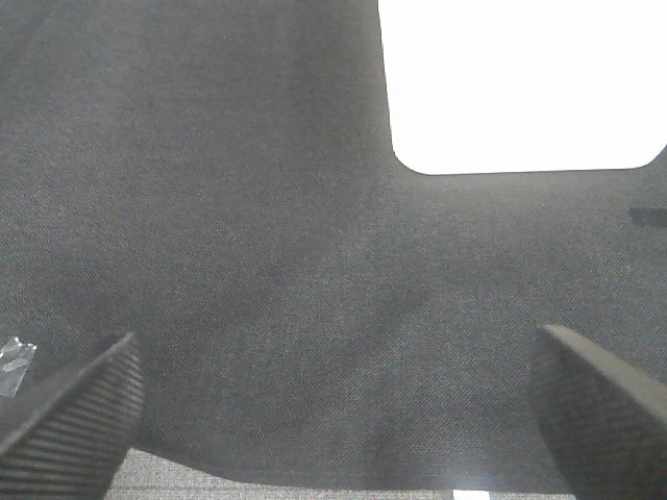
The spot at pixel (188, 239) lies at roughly 394 mm from the camera.
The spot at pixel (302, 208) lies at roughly 412 mm from the camera.
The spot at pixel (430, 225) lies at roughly 405 mm from the camera.
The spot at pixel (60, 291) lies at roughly 366 mm from the camera.
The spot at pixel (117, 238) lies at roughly 394 mm from the camera.
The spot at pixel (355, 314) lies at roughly 360 mm from the camera.
